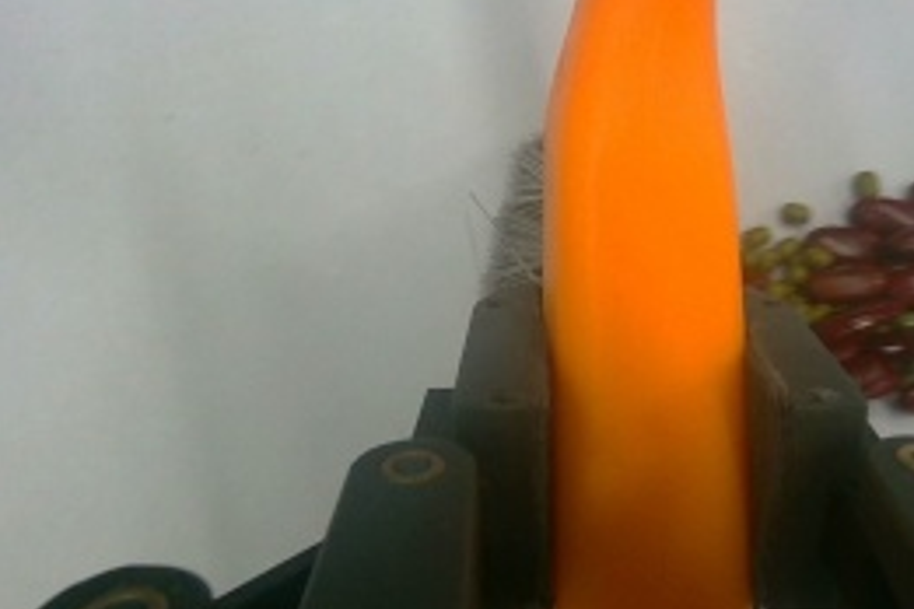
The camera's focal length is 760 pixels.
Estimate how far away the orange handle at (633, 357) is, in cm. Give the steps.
True size: about 2.1 cm
Opposite edges: (551, 357), (740, 357)
Apparent size = 740 - 551 = 189 px
Depth = focal length * true size / apparent size = 760 * 2.1 / 189 = 8.4 cm
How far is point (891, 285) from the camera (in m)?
0.145
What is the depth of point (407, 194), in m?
0.153
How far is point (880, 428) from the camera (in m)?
0.144
